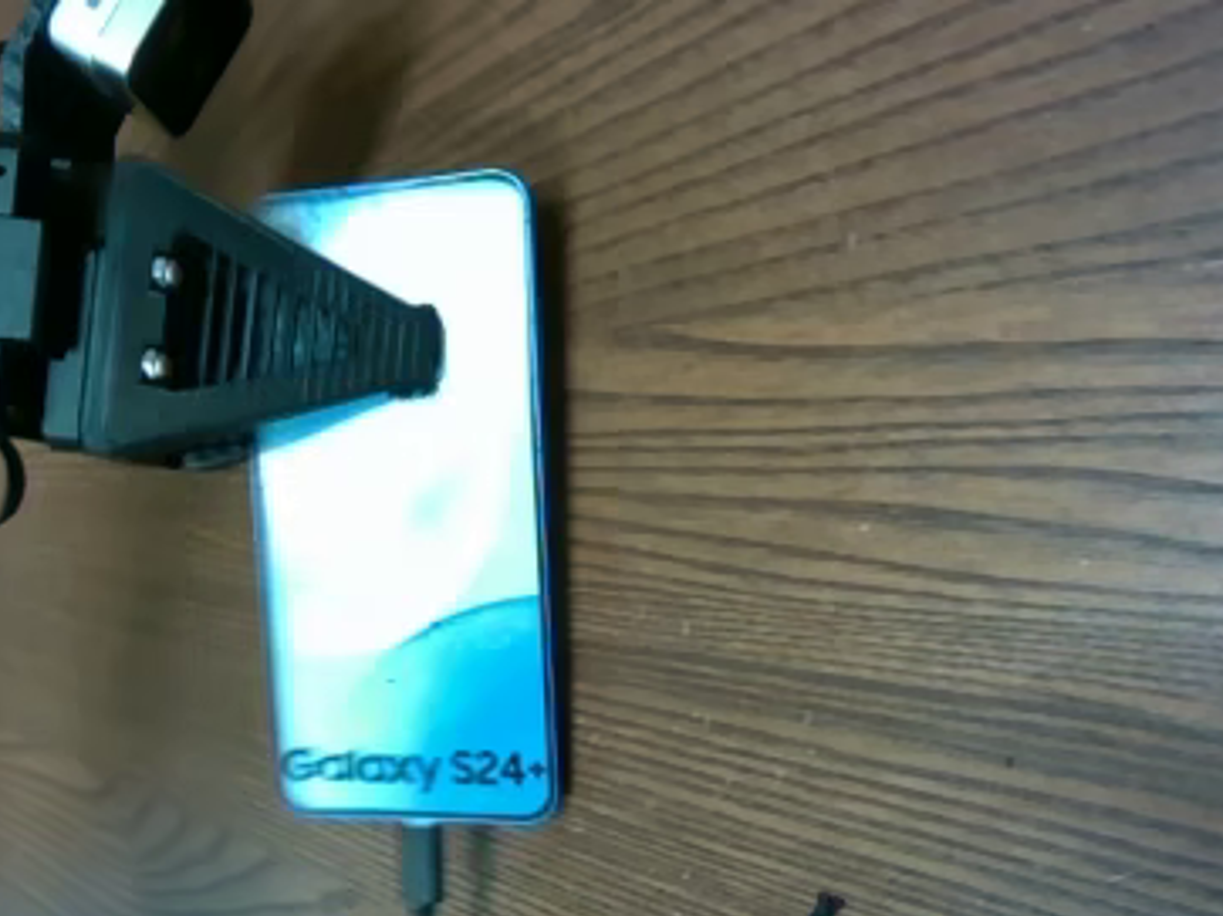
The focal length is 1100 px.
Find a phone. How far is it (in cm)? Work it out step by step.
Location: (400, 485)
Opposite edges: (388, 185), (415, 820)
Size in pixels = √((415 − 388)² + (820 − 185)²) = 636 px
Physical size ≈ 15.7 cm
Distance from the camera = focal length × physical size / size in pixels = 1100 × 15.7 / 636 = 27.2 cm
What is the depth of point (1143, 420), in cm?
18.0
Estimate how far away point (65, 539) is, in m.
0.50
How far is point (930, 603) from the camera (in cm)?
20.7
